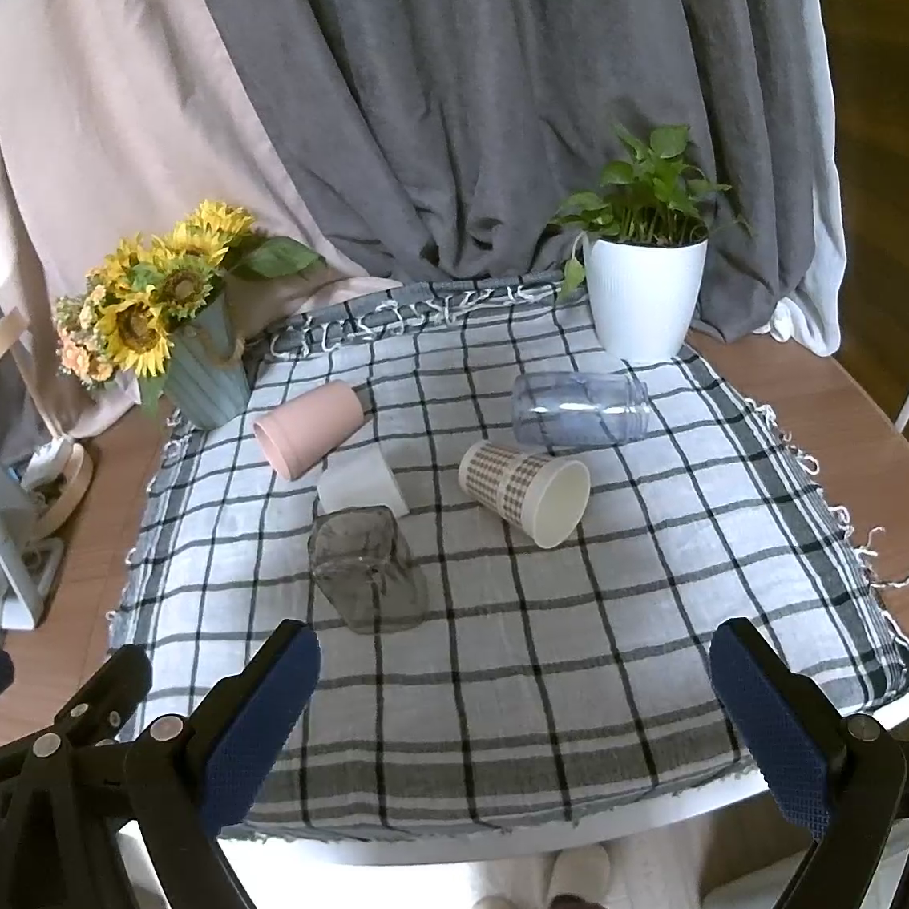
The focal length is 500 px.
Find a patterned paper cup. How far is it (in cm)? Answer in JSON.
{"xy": [539, 494], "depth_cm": 35.7}
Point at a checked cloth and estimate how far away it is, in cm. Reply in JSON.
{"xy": [553, 690], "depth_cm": 32.1}
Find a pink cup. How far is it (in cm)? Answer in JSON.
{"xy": [308, 426], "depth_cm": 45.9}
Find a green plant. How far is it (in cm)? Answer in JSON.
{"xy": [677, 191], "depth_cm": 39.5}
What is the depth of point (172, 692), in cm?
32.8
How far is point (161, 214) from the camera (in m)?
0.46
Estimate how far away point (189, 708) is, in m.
0.32
